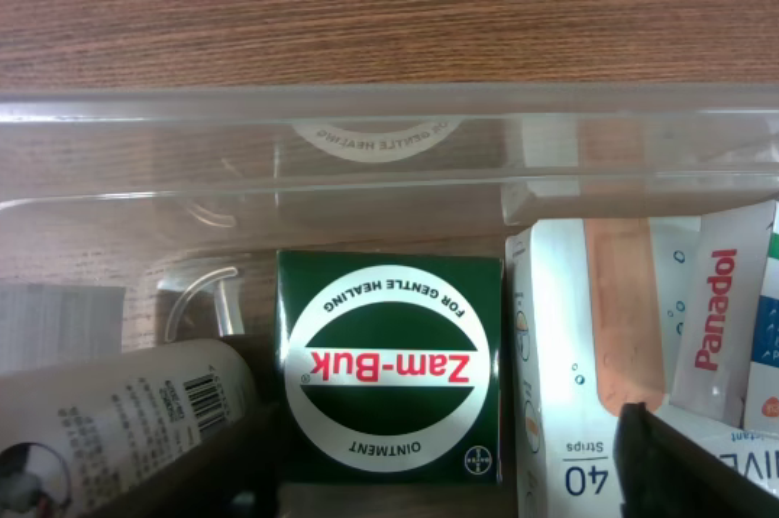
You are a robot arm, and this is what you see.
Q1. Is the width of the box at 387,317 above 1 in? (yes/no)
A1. Yes

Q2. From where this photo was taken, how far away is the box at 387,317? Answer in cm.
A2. 12.9 cm

